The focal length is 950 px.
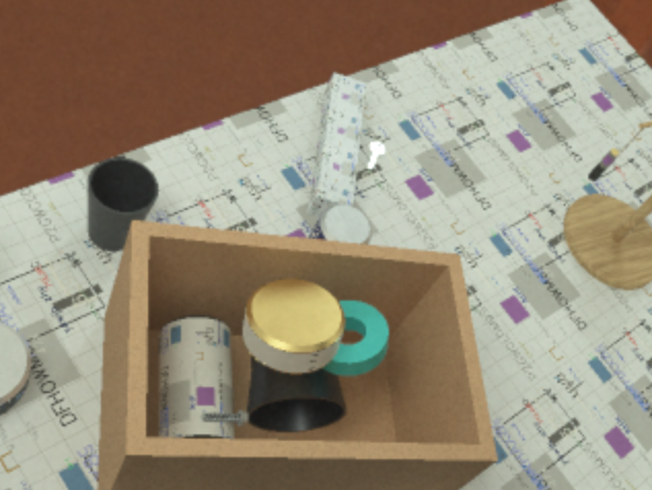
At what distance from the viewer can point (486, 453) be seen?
0.780 meters

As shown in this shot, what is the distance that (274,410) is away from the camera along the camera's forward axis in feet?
2.971

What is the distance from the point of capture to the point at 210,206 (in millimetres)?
1033

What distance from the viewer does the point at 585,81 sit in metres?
1.357

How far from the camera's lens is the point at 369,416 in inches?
37.62

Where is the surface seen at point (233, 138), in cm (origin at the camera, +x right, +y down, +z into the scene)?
(-10.5, -12.1, 109.2)

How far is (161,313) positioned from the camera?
905 mm

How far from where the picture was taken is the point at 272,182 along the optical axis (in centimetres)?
107.7

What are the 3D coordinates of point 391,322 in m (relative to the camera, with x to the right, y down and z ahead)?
(0.067, 0.078, 0.962)

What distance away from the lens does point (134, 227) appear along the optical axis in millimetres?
789

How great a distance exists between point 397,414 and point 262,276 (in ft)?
0.695

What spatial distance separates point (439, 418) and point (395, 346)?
128 millimetres

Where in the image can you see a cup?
(120, 194)
